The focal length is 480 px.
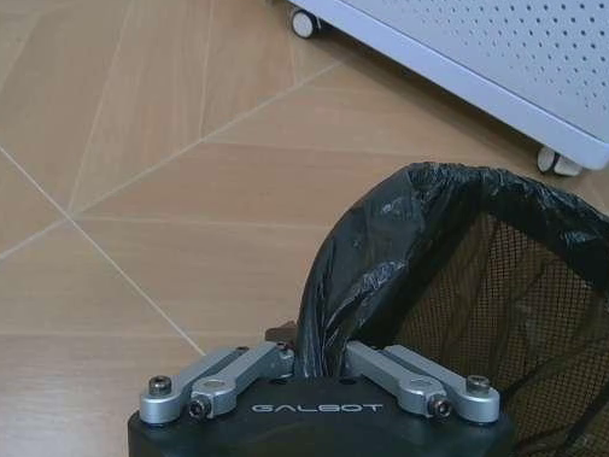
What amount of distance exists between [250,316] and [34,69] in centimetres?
49.9

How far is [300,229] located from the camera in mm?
569

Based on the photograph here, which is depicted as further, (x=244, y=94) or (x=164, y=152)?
(x=244, y=94)

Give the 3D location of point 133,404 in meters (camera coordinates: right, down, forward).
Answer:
(-0.153, 0.157, 0.413)

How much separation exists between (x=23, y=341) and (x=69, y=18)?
0.57 meters

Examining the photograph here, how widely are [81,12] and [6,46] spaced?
5.61 inches

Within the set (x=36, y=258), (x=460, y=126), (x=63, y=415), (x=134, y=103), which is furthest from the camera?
(x=460, y=126)

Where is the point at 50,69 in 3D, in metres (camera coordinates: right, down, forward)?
(-0.373, -0.234, 0.670)

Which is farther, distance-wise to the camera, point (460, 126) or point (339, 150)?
point (460, 126)

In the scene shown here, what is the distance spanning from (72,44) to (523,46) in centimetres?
64.6

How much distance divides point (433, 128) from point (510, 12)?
19.0cm

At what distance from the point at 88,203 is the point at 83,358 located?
0.627 feet

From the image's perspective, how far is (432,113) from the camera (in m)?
0.75

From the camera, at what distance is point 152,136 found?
621 mm

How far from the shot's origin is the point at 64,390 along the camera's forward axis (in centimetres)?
40.9

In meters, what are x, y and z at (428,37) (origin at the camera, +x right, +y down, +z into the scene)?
(0.174, -0.267, 0.672)

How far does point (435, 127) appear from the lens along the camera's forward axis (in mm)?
734

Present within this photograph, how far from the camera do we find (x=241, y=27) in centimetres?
81.9

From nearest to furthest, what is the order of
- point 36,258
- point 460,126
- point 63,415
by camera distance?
point 63,415
point 36,258
point 460,126

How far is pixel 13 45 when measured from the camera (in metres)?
0.69

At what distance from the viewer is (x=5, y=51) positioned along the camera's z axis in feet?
2.22

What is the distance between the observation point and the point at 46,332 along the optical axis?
0.44 m

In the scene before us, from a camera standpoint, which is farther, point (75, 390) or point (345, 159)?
point (345, 159)
